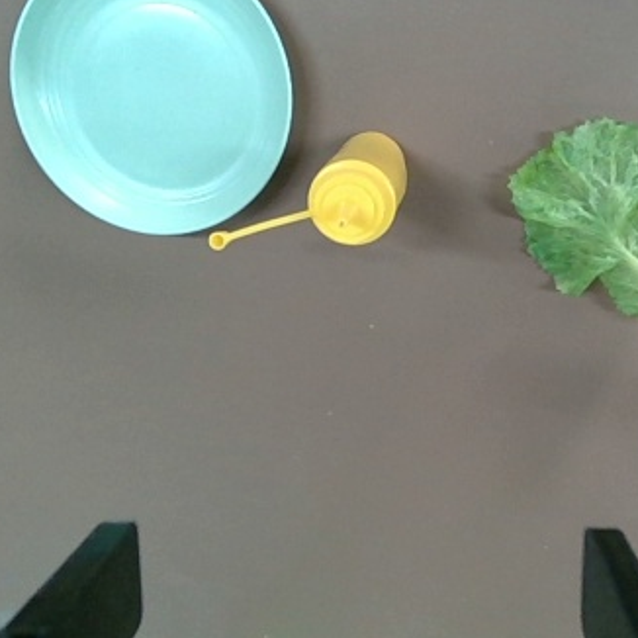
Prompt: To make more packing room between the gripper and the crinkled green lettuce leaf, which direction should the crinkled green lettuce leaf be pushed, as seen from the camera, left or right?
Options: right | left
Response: right

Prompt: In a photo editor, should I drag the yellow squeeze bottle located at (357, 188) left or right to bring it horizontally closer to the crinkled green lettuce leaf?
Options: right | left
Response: right

